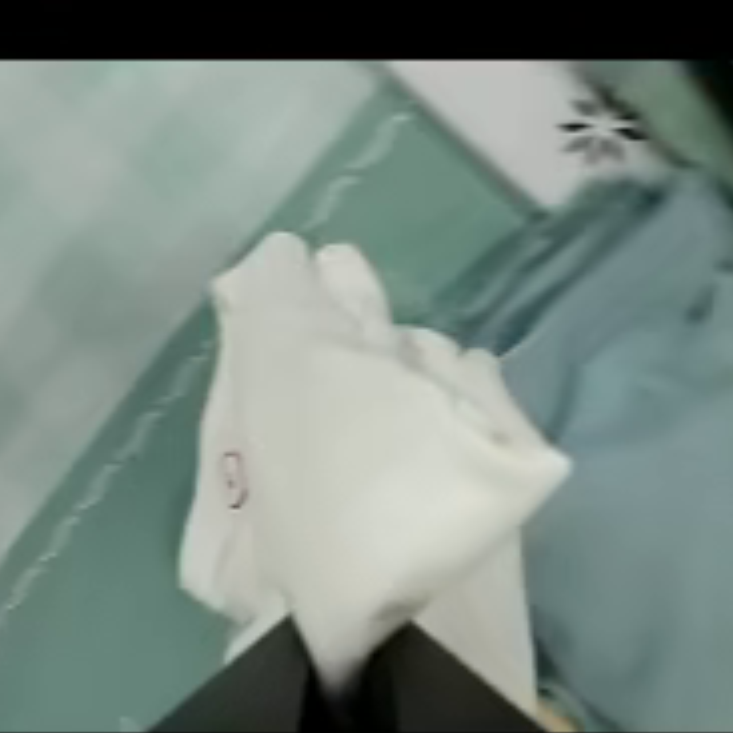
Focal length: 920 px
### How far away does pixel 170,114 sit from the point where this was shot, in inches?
19.2 in.

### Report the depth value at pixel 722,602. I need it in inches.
16.3 in.

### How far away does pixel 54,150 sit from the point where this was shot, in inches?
19.8 in.

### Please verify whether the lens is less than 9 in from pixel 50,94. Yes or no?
No.

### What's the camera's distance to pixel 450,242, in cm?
44.9 cm.

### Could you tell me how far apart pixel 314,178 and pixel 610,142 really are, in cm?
14.2 cm.

